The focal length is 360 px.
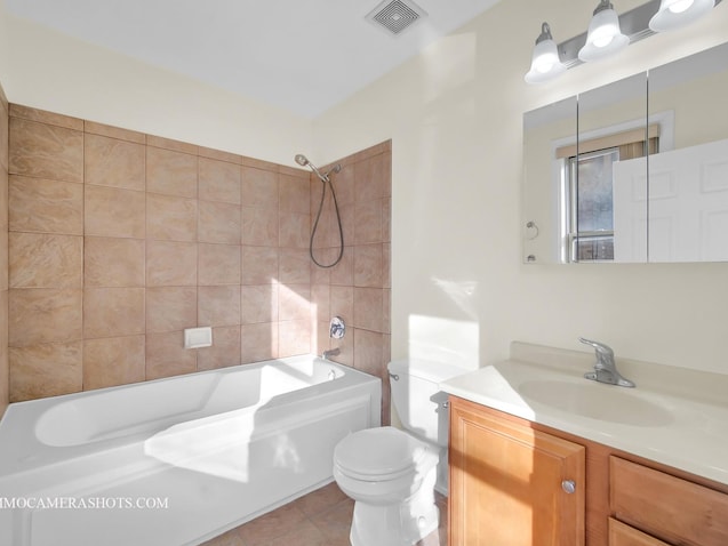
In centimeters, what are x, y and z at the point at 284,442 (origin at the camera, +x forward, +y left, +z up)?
(176, 39, -84)

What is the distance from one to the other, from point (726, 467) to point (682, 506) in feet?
0.42

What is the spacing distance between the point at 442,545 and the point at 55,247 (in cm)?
239

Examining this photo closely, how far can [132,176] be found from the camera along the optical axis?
2.08 m

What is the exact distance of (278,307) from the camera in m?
2.69

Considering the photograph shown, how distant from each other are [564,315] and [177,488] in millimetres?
1742

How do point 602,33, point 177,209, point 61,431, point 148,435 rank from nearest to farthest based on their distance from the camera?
point 602,33
point 148,435
point 61,431
point 177,209

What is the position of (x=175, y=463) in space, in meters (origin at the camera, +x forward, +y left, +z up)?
(1.48, 0.78, -0.79)

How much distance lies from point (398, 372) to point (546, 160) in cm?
119

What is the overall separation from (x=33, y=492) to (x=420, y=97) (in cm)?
239

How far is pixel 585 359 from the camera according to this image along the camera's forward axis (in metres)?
1.38

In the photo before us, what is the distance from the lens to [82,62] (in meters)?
1.94

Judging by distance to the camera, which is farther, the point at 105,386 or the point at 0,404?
the point at 105,386

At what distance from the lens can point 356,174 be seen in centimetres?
246

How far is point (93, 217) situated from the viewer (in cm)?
196

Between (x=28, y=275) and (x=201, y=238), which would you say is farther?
(x=201, y=238)

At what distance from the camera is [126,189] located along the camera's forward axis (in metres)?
2.06

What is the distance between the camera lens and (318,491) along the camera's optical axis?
6.43 ft

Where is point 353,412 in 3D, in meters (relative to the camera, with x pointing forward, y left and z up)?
(2.07, 0.06, -0.81)

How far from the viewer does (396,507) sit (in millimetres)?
1547

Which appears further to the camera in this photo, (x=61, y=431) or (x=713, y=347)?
(x=61, y=431)

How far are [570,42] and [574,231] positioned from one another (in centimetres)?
72

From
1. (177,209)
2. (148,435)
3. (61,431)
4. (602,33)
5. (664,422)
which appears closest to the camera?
(664,422)
